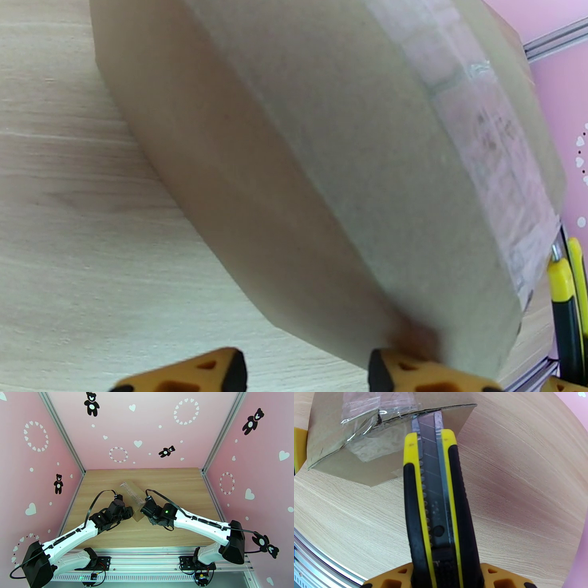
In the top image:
Operator question: is the knife at <567, 300> on the right of the gripper? (Y/N) Y
how far in front of the tool tip is the knife at <567, 300>, along the approach
Round it. Don't use digits. two centimetres
